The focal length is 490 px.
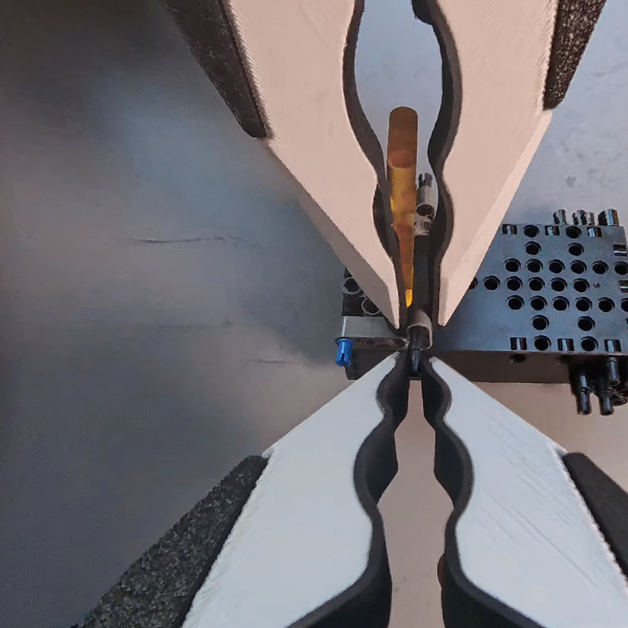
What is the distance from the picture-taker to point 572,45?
0.101 metres

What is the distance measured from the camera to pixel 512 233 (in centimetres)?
17.5

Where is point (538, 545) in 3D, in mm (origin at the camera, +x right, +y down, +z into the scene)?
(34, 36, 65)

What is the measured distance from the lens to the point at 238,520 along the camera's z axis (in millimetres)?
80

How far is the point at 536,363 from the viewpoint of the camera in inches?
6.22

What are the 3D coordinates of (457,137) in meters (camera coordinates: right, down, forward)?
(0.033, -0.038, 0.113)

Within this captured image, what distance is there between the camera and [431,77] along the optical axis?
9.41 inches

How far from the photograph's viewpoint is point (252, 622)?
2.45 inches

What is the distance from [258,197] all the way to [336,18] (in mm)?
129

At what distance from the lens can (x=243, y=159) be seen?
0.239 m

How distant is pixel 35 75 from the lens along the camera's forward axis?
0.266 m

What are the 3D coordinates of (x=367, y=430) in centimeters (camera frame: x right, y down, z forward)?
(1.1, 2.5, 9.9)

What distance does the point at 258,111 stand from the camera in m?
0.117
